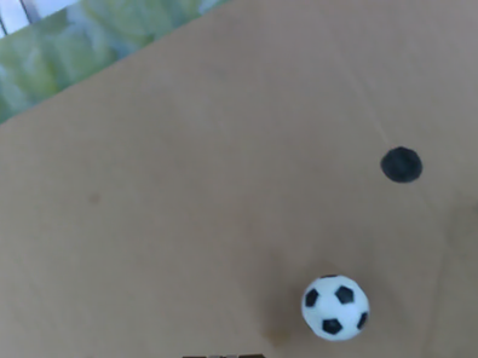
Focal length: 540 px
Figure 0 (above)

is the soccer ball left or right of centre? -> right
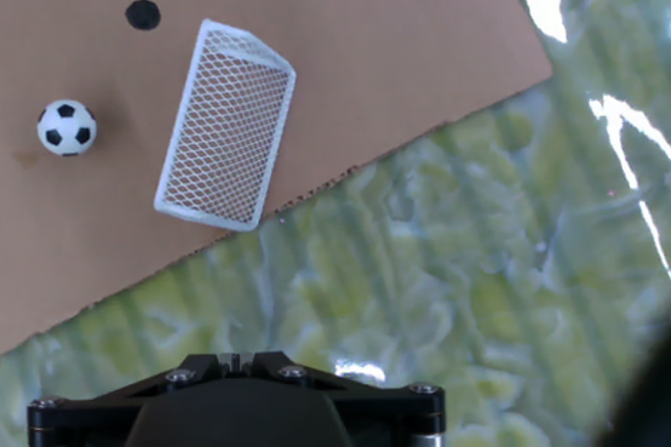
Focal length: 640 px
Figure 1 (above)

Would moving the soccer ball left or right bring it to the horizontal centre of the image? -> right
